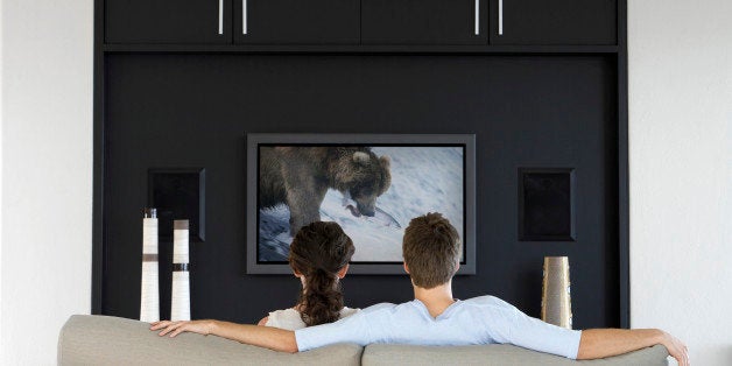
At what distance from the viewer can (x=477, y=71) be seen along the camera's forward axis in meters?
5.38

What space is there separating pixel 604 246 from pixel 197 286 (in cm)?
220

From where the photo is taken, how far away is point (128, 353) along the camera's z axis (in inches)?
78.3

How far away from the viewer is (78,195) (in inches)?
209

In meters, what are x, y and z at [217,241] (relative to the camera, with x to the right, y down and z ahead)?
(-0.80, 0.32, 5.35)

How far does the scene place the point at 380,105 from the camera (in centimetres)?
538

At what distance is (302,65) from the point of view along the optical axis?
5.38 m

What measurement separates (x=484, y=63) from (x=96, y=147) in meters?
2.13

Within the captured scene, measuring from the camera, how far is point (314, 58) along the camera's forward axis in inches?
212

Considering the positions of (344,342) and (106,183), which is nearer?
(344,342)

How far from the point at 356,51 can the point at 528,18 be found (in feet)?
3.08

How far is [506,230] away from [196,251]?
167 cm

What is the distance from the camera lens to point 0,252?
5234 millimetres

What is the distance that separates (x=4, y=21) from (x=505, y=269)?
298 cm

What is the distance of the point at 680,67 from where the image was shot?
17.4 feet

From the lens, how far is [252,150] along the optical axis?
17.4 ft

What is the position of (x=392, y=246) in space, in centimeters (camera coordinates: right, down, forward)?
(14, 34, 527)

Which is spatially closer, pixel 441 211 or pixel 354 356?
pixel 354 356

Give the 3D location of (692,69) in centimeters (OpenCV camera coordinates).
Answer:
(174, -60, 529)

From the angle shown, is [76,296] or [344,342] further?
[76,296]

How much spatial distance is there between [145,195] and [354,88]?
50.2 inches
